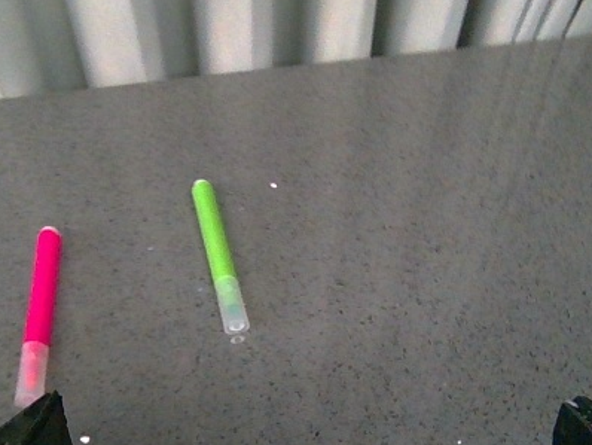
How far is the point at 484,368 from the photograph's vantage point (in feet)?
1.14

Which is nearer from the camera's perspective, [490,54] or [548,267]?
[548,267]

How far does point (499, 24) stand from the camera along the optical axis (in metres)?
0.64

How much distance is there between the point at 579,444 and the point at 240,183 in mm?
383

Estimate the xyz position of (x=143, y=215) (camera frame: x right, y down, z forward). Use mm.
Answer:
(-112, -5, 430)

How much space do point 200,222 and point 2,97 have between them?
265 mm

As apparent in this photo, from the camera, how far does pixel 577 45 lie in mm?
621

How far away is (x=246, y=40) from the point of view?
57.0cm

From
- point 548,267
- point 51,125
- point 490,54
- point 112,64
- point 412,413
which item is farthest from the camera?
point 490,54

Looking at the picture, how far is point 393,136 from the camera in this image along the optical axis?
1.677ft

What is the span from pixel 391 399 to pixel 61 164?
0.32 metres

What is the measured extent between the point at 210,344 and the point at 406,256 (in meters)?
0.15

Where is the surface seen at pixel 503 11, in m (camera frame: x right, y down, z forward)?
(0.205, -0.208, 0.624)

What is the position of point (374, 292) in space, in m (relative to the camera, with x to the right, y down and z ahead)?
(0.050, 0.046, 0.385)

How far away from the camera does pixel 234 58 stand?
0.58 meters

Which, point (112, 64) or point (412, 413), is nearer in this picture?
point (412, 413)

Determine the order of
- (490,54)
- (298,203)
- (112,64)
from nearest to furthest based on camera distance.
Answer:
(298,203) < (112,64) < (490,54)

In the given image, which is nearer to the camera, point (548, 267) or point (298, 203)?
point (548, 267)

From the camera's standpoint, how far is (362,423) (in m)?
0.32

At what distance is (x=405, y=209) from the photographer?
44.5 cm

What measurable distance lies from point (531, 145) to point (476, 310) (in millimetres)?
193

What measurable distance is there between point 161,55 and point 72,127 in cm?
11.8

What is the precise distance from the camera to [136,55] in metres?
0.55
